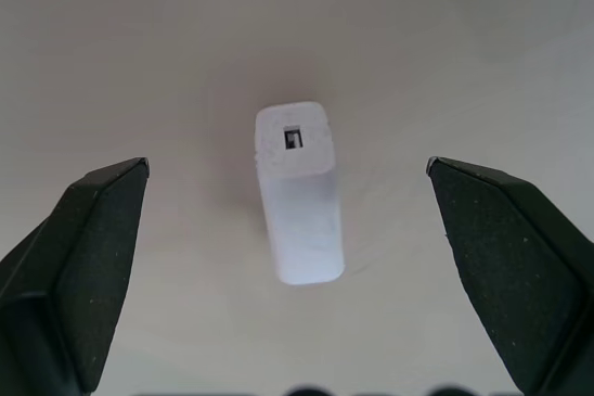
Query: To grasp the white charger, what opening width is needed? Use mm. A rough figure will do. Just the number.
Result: 20
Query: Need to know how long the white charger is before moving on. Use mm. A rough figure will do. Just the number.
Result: 53
